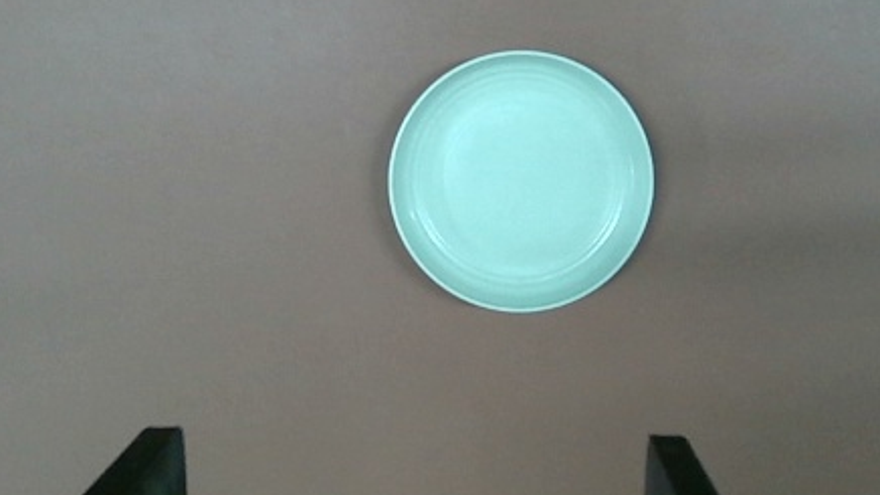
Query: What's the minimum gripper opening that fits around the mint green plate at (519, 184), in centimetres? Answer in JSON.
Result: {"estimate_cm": 20.0}
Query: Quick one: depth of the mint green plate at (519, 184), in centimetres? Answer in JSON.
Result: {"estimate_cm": 61.2}
